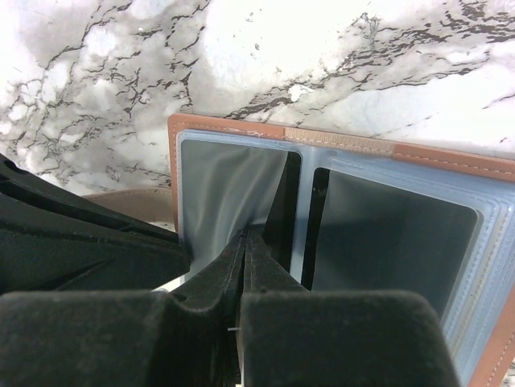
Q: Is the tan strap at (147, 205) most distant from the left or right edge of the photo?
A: Right.
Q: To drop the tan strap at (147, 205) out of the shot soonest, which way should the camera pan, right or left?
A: Right.
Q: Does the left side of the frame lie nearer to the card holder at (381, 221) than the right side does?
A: No.
